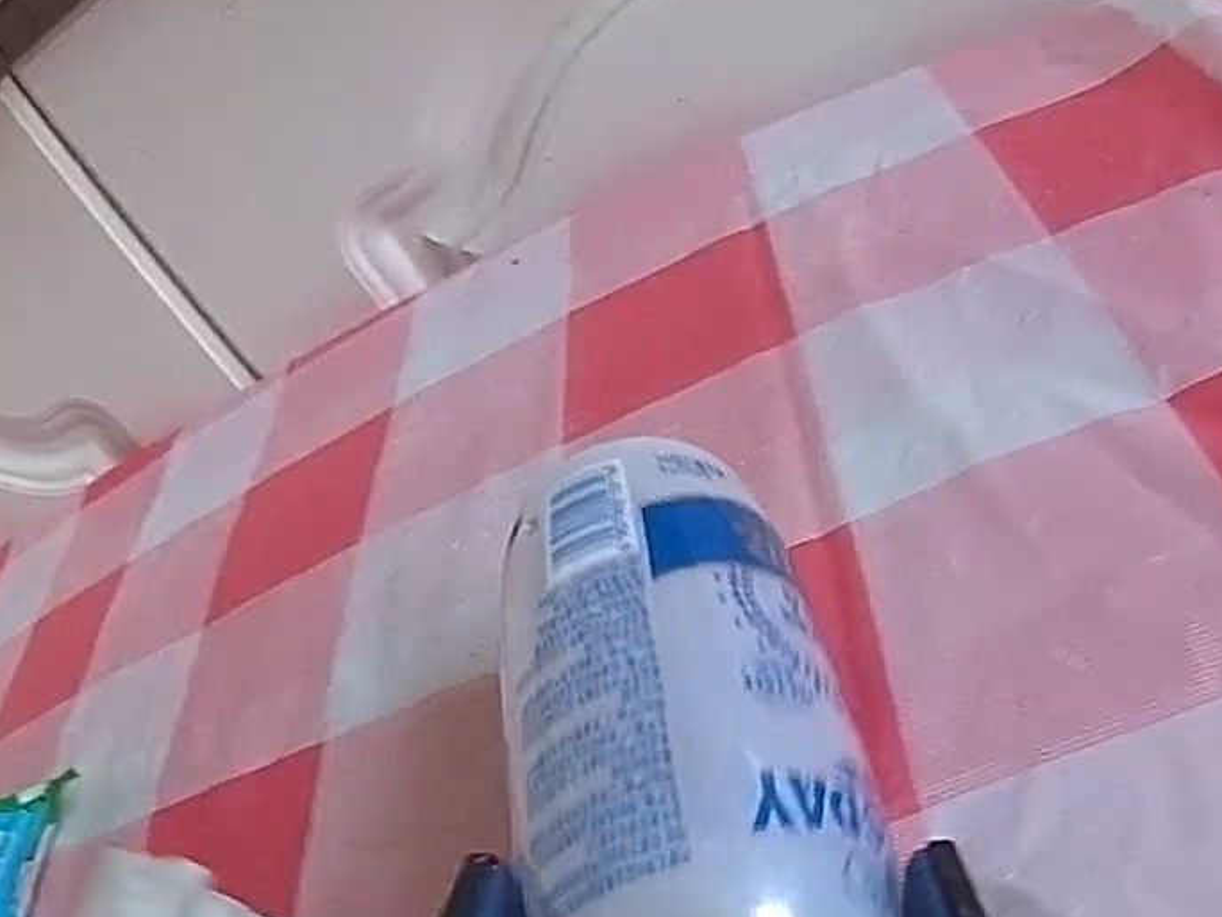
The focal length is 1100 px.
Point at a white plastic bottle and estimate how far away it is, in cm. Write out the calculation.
Pixel: (692, 794)
Endpoints: (517, 848), (870, 781)
Size in pixels = √((870 − 517)² + (848 − 781)²) = 359 px
Actual size ≈ 3.7 cm
Distance from the camera = focal length × actual size / size in pixels = 1100 × 3.7 / 359 = 11.3 cm
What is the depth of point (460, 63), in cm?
28.8
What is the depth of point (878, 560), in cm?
16.8
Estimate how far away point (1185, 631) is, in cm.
13.4
